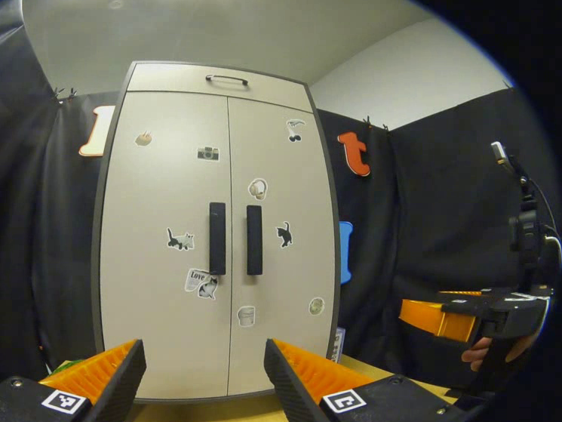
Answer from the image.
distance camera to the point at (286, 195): 0.49 metres
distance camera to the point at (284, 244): 0.47 metres
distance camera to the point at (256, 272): 0.40 metres
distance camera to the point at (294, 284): 0.46 metres
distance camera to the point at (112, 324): 0.30 metres
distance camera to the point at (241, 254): 0.42 metres
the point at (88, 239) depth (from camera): 0.61 metres
